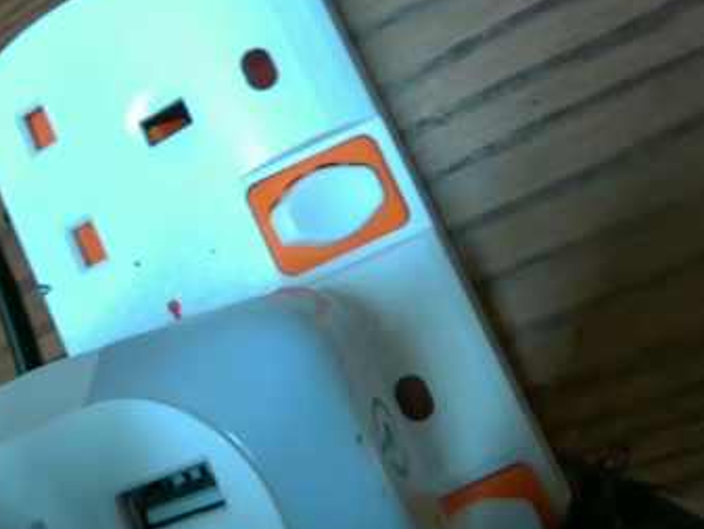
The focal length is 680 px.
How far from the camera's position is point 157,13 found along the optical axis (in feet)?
0.339

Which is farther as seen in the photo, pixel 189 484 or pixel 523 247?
pixel 523 247

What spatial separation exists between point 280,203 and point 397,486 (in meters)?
0.046

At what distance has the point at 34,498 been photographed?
3.03 inches

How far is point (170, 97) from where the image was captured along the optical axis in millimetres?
104

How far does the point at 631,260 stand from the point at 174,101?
0.079 metres

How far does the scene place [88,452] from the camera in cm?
7.5

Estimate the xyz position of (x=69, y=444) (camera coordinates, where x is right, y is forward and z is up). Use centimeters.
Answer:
(-3.3, 7.6, -2.1)

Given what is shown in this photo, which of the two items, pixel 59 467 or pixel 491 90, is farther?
pixel 491 90

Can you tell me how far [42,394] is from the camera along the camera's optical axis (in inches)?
3.21

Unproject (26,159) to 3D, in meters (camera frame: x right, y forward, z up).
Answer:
(-0.057, 0.111, 0.018)

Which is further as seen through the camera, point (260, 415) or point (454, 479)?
point (454, 479)

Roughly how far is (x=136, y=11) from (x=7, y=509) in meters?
0.076

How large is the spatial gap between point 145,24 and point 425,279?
0.195 ft

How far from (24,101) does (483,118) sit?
0.080 m

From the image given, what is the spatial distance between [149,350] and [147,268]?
0.031 metres

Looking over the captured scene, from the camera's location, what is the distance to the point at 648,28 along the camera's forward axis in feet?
0.381

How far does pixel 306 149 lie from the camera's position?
0.343 ft

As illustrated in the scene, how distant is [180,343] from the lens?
0.258 ft

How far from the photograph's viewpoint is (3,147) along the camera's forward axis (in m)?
0.112

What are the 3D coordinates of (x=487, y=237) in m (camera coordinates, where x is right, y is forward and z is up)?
(0.023, 0.123, 0.005)
